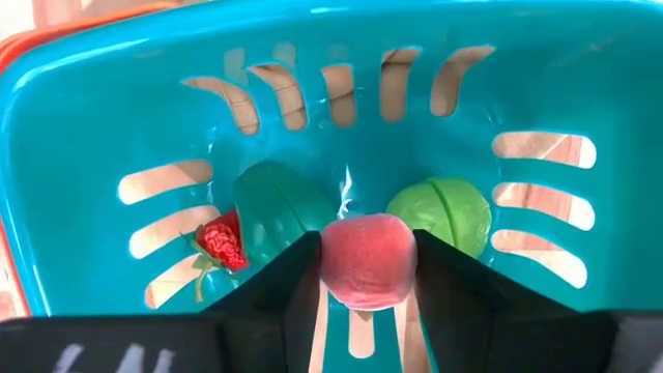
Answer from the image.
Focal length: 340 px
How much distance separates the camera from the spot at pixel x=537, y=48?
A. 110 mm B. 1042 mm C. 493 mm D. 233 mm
A. 110 mm
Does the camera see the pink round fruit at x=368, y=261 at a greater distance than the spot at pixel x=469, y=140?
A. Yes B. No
B. No
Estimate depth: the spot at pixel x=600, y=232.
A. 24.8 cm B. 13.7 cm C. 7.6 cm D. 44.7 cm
B. 13.7 cm
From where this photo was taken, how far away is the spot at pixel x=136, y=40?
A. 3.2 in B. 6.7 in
A. 3.2 in
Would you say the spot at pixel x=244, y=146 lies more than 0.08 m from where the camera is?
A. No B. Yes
B. Yes
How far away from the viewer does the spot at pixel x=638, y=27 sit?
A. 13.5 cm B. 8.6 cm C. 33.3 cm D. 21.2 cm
B. 8.6 cm
